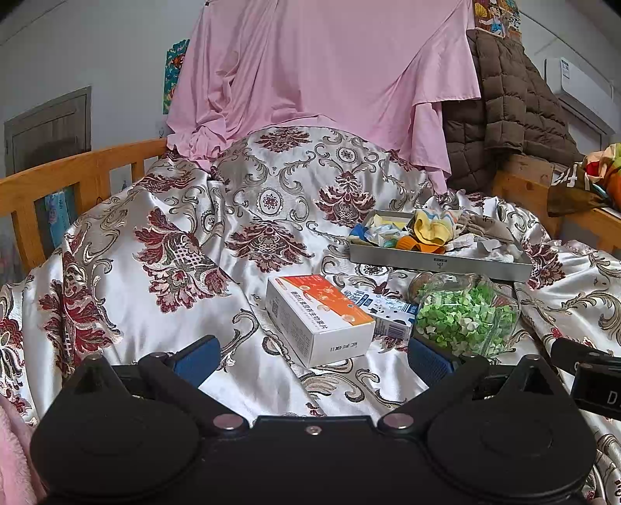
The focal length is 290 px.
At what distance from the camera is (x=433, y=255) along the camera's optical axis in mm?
472

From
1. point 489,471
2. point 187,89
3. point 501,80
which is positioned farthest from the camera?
point 187,89

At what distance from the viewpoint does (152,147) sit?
0.744m

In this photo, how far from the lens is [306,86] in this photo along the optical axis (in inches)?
39.58

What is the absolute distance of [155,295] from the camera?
0.924 feet

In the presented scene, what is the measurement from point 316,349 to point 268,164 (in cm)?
58.9

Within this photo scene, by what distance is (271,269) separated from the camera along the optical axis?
1.530ft

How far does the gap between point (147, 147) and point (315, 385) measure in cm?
82.6

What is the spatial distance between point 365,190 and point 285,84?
2.165 feet

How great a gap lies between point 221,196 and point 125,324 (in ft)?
1.225

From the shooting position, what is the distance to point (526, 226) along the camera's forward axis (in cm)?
57.1

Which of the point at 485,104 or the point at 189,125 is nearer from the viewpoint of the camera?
the point at 485,104

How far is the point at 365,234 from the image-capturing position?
0.604 m

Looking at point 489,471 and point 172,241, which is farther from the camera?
point 172,241

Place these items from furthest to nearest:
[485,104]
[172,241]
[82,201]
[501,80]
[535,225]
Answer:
[485,104], [501,80], [535,225], [82,201], [172,241]

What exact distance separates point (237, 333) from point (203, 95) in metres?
1.157

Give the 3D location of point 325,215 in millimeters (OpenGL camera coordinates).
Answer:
(26, 129, -713)

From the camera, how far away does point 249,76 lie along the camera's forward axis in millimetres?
985

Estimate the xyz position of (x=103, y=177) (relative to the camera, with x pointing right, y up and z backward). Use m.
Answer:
(-0.484, 0.208, -0.512)

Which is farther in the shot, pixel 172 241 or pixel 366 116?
pixel 366 116

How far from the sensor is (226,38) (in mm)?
924

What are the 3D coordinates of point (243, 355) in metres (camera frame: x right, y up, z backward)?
(-0.064, -0.079, -0.249)

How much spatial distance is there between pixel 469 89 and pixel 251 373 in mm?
1028
